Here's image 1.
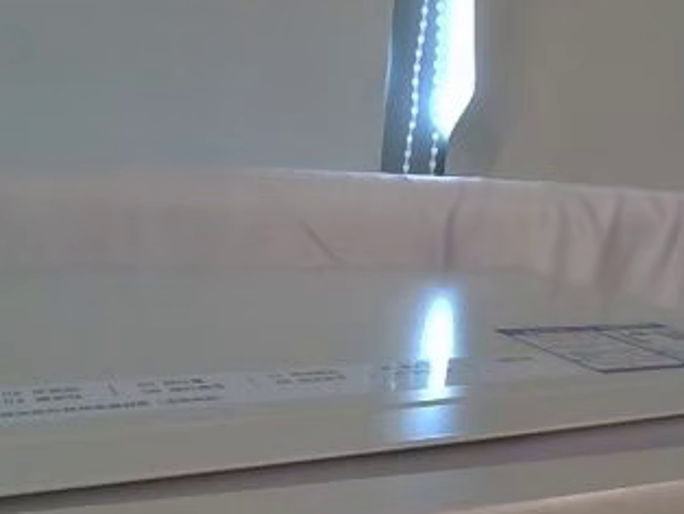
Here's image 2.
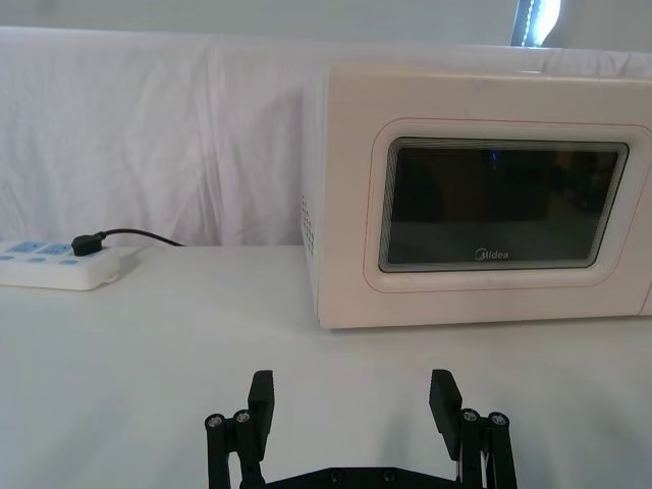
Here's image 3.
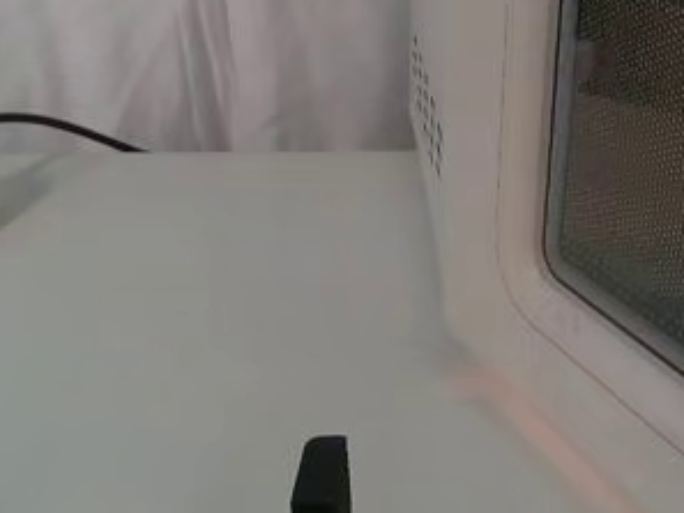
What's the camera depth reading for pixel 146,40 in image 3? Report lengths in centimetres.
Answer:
67.3 cm
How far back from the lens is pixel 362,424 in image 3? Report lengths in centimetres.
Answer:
37.7 cm
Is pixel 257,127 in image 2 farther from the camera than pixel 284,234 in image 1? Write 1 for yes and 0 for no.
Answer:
1
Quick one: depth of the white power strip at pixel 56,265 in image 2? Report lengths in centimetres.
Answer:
48.1 cm
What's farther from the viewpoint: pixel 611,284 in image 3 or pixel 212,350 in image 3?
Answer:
pixel 212,350 in image 3
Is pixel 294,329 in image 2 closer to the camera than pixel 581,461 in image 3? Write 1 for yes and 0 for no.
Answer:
0
